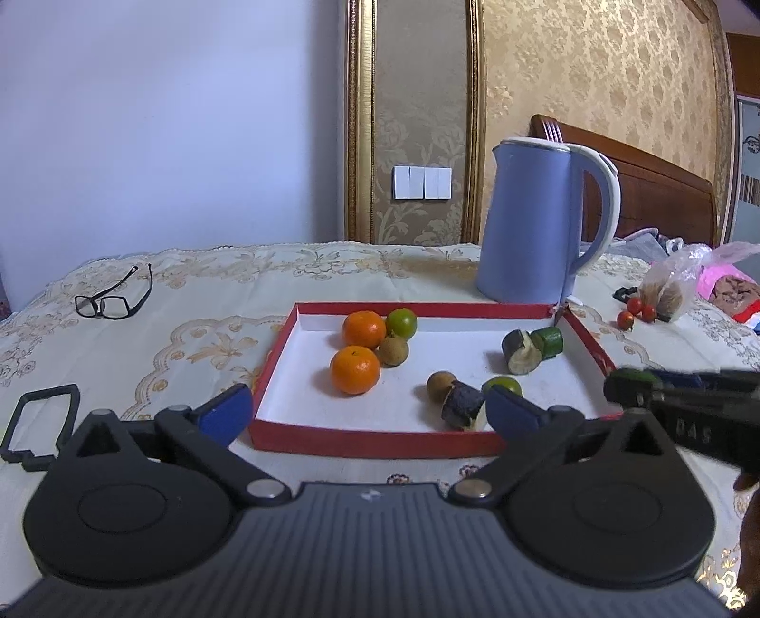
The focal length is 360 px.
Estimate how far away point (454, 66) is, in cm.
81.9
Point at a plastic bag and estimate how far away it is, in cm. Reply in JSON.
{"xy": [669, 286], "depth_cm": 38.5}
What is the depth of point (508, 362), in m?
0.32
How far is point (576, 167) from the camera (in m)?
0.38
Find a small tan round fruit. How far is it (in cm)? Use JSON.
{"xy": [439, 382], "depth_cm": 28.7}
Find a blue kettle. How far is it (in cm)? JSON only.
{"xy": [531, 260], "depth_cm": 43.4}
